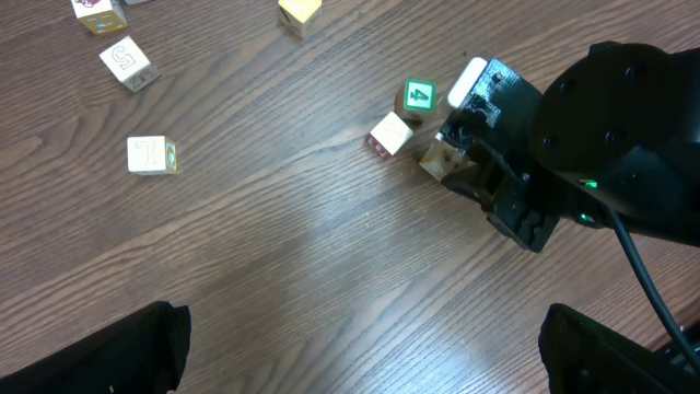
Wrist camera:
Q: I'd like the distance from the camera to the spot at pixel 579,327. Measure in cm. A rough figure will do.
A: Around 8 centimeters
Q: closest to cam between the spot at pixel 177,355 and the spot at pixel 358,101?
A: The spot at pixel 177,355
Q: dist the spot at pixel 177,355 to the spot at pixel 493,59 in cm? A rough figure will do.
A: Around 23 centimeters
Q: Can you tell how far the spot at pixel 268,287 is from the camera in cm? A rough figure will do.
A: Around 34 centimeters
Q: Along the viewing direction, how far away is the spot at pixel 523,347 in cm? A rough figure will do.
A: Around 37 centimeters
Q: Kindly provide the distance between the spot at pixel 268,287 and the spot at pixel 34,65. Measure in cm. A rough figure will do.
A: Around 30 centimeters
Q: Relative to the spot at pixel 493,59, how far back does the spot at pixel 34,65 sit in cm? A rough figure will do.
A: Around 9 centimeters
Q: Q: distance between the spot at pixel 358,101 and the spot at pixel 523,347 in cm? A rough figure will do.
A: Around 31 centimeters
